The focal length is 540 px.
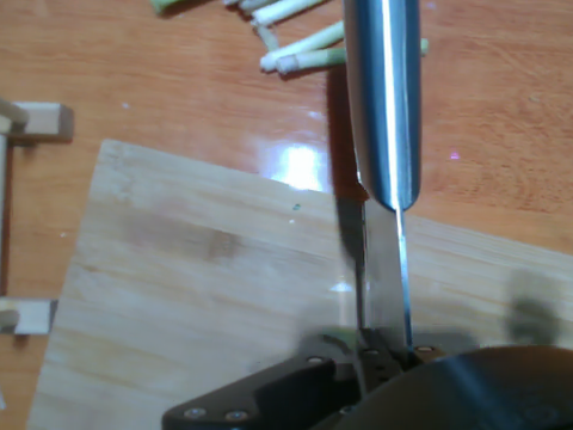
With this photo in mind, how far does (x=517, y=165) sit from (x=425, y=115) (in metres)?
0.062

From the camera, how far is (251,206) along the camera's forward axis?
0.309 meters

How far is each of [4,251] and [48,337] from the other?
0.059 meters

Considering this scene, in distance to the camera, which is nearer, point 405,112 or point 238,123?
point 405,112

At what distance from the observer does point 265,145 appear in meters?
0.328

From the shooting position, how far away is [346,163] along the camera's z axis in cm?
32.5

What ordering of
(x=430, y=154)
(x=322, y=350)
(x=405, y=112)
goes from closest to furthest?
(x=405, y=112)
(x=322, y=350)
(x=430, y=154)

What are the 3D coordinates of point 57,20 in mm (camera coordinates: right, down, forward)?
(-142, -120, 338)

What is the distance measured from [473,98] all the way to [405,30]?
187 millimetres

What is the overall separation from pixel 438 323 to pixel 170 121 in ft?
0.647

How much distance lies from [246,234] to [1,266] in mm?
151

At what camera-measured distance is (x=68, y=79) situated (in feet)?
1.098

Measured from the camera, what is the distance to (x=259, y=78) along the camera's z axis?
13.05 inches

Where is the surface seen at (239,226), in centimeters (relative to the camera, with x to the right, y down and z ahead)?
(-2.7, 0.6, 30.8)

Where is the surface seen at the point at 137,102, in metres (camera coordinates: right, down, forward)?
(-0.091, -0.069, 0.332)

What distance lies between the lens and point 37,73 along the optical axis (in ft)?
1.101

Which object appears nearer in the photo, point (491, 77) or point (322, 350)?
point (322, 350)

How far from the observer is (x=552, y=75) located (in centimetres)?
32.7

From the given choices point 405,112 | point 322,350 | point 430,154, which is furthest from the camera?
point 430,154

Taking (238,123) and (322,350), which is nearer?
(322,350)

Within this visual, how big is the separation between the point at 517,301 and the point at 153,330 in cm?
20.4

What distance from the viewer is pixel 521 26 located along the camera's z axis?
0.330 m

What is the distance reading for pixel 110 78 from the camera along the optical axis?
33.4 centimetres
